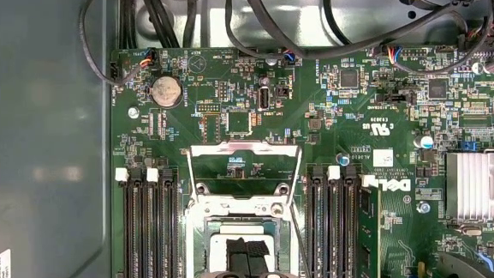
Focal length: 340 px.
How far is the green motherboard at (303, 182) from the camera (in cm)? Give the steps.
Physical size ≈ 22.2 cm
Edges: (114, 178), (465, 186)
Apparent size = √((465 − 114)² + (186 − 178)²) = 351 px
Depth = focal length × physical size ÷ apparent size = 340 × 22.2 ÷ 351 = 21.5 cm
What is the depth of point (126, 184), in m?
0.221
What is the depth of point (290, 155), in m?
0.227
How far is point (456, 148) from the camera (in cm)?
22.2
